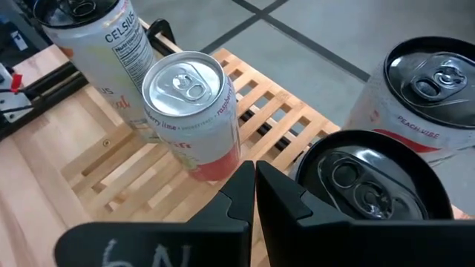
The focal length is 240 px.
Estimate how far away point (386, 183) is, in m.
0.087
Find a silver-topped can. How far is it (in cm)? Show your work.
Pixel: (188, 93)
Edge pixels: (147, 119), (235, 113)
Apparent span = √((235 − 147)² + (119 − 113)²) = 88 px
Actual span ≈ 5.9 cm
Distance = focal length × actual span / apparent span = 240 × 5.9 / 88 = 16.1 cm
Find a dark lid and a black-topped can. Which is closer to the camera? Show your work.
Dark lid: pixel (365, 173), depth ≈ 8.9 cm
Black-topped can: pixel (93, 27), depth ≈ 14.4 cm
Compare the depths: 8.9 < 14.4
Closer to the camera: dark lid
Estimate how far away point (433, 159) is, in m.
0.118
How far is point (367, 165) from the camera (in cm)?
9.1
